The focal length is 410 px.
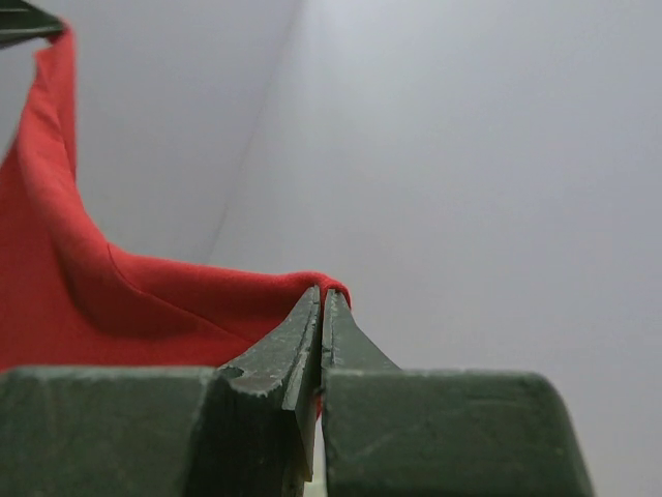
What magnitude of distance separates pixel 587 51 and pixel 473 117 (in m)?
0.170

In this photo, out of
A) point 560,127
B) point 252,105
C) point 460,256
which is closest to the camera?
point 560,127

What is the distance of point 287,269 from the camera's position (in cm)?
94.9

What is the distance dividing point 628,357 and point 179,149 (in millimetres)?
939

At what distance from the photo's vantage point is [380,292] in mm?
766

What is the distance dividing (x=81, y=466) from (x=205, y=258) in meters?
1.237

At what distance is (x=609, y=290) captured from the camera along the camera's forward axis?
0.514 metres

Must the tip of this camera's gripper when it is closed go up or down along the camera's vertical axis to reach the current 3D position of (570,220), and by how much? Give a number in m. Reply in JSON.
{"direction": "up", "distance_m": 0.054}

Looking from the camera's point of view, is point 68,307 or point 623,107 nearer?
point 68,307

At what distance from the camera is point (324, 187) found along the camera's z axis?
873 millimetres

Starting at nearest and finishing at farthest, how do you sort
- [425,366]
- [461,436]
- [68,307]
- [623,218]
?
[461,436] → [68,307] → [623,218] → [425,366]

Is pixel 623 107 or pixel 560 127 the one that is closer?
pixel 623 107

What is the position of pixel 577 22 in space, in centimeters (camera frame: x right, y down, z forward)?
(32.1, -30.1, 54.0)

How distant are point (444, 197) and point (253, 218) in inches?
21.05

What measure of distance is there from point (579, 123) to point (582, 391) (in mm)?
358

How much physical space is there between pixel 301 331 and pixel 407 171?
66.3 cm

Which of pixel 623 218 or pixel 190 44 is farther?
pixel 190 44

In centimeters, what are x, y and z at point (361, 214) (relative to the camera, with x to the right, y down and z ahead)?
(4.4, -6.2, 80.0)

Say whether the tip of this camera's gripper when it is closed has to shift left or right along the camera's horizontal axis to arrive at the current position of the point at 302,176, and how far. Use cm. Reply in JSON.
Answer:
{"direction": "left", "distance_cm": 7.7}

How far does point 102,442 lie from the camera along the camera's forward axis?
0.031m

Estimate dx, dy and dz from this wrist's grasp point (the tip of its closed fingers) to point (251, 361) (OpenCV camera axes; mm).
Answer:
(-12, 5, -67)

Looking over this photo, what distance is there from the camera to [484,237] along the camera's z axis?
631 mm

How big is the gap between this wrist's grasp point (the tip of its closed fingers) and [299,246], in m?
0.777

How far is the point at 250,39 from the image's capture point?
0.904m

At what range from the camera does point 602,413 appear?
0.522 meters

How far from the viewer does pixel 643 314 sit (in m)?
0.491

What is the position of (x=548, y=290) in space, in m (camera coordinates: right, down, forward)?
(0.293, 0.061, 0.565)
